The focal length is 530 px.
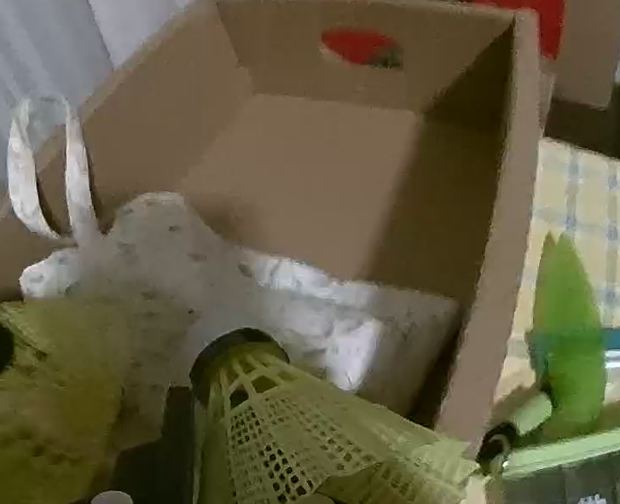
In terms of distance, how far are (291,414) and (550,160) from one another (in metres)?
0.291

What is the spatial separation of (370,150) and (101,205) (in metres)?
0.175

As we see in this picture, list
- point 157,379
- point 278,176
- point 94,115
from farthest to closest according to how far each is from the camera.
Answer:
point 278,176 → point 94,115 → point 157,379

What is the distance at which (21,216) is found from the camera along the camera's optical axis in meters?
0.225

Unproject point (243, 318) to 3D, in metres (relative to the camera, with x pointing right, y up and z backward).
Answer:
(-0.027, -0.027, -0.211)

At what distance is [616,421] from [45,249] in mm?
304

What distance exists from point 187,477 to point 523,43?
0.864ft

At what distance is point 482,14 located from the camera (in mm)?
278

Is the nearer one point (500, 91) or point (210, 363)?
point (210, 363)

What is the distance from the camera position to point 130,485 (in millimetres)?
80

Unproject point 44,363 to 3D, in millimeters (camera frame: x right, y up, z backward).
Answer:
(-79, -34, -141)

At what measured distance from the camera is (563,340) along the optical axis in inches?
9.38

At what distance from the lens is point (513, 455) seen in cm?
19.2

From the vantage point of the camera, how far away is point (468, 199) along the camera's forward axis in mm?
304

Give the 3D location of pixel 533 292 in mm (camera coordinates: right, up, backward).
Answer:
(123, -21, -267)

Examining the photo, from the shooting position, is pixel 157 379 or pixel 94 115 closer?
pixel 157 379

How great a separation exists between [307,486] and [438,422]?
0.063 metres

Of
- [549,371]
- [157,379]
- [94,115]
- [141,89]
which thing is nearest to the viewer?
[157,379]

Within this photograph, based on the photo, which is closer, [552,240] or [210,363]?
[210,363]

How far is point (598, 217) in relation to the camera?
294 mm

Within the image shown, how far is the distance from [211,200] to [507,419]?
0.221 m

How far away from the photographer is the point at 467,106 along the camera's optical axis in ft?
1.100

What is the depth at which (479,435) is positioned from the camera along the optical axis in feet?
0.438
